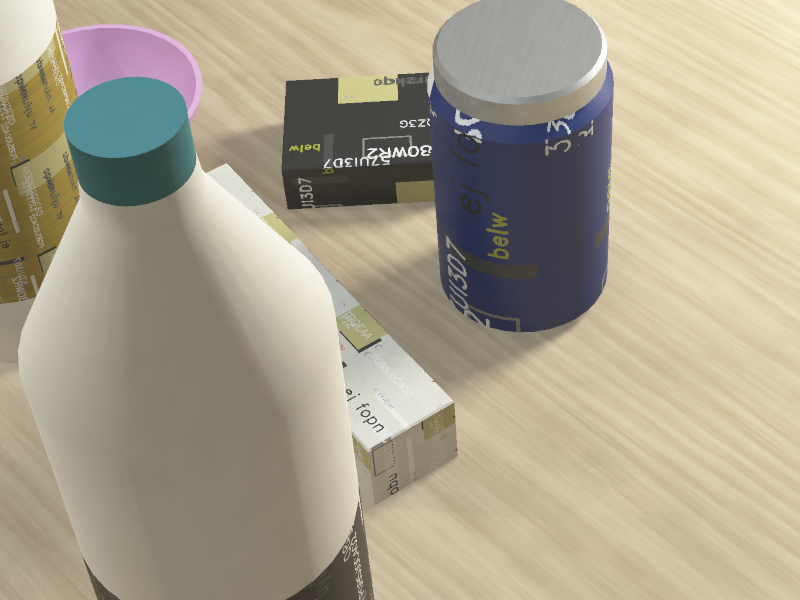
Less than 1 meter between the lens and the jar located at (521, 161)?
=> yes
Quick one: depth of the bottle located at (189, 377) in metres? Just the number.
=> 0.436
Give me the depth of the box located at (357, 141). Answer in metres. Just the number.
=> 0.831
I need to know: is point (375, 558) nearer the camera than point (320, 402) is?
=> no
